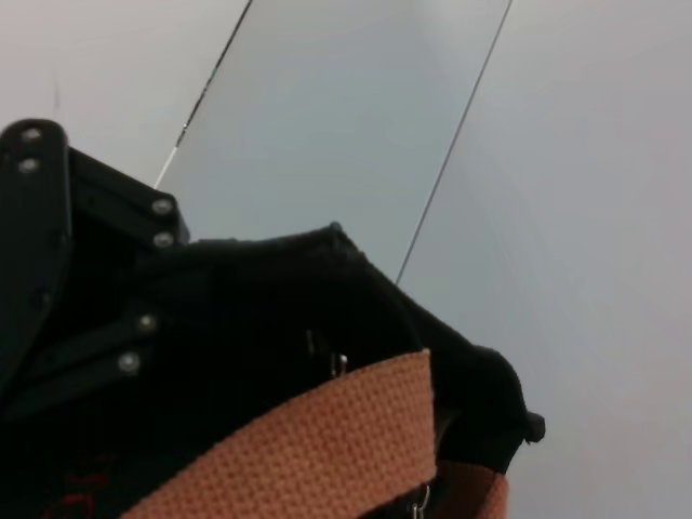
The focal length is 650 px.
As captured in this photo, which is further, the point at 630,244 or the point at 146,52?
the point at 146,52

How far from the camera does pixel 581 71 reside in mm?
570

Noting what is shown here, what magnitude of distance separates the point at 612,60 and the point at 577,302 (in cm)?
21.5

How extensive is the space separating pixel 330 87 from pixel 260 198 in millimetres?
152

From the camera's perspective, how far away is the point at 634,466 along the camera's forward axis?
44.2 centimetres

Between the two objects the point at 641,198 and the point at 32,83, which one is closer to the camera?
the point at 641,198

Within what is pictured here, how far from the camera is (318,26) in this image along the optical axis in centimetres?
78.3

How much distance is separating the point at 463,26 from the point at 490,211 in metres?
0.221

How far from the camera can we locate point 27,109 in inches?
27.56

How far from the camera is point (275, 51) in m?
0.802

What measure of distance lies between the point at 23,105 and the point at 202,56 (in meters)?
0.238

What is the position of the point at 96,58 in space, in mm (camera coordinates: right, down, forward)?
(-289, -228, 746)

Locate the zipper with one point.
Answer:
(336, 362)

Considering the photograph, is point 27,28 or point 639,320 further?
point 27,28

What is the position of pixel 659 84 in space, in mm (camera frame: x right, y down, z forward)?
(244, -141, 529)

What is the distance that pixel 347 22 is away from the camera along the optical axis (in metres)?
0.767

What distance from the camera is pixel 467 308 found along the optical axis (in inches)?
21.53

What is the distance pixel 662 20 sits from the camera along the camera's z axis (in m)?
0.547
